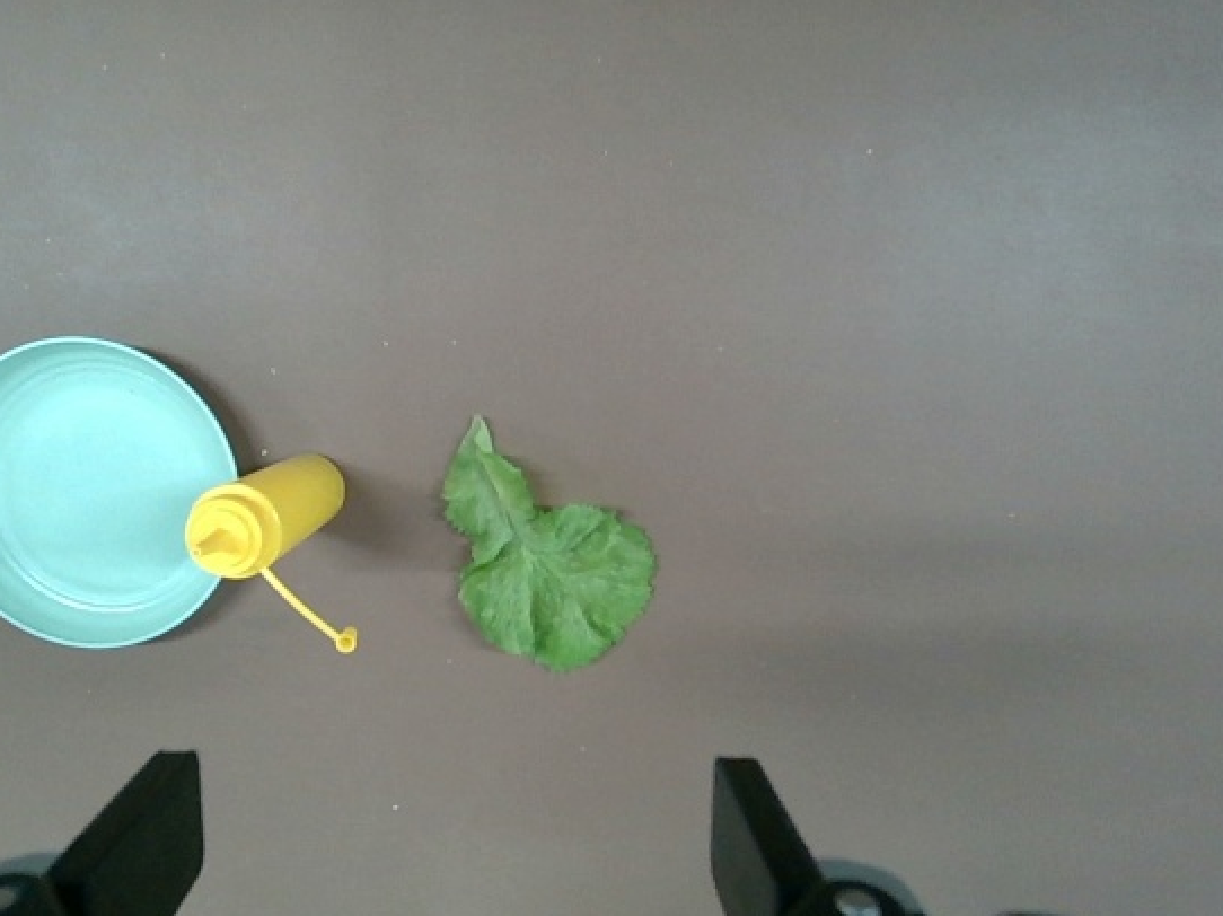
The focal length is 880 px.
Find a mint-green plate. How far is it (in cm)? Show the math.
Position in the image: (73, 456)
Opposite edges: (56, 641), (101, 342)
Size in pixels = √((101 − 56)² + (641 − 342)²) = 302 px
True size ≈ 19.6 cm
Distance from the camera = focal length × true size ÷ size in pixels = 880 × 19.6 ÷ 302 = 57.1 cm
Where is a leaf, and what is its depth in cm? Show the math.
Position in the image: (553, 589)
Opposite edges: (447, 504), (625, 627)
Size in pixels = √((625 − 447)² + (627 − 504)²) = 216 px
True size ≈ 14.0 cm
Distance from the camera = focal length × true size ÷ size in pixels = 880 × 14.0 ÷ 216 = 57.0 cm
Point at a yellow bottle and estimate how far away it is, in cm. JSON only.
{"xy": [249, 522], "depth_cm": 41.5}
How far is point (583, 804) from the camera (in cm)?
58.9
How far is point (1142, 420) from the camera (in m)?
0.539
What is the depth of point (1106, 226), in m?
0.524
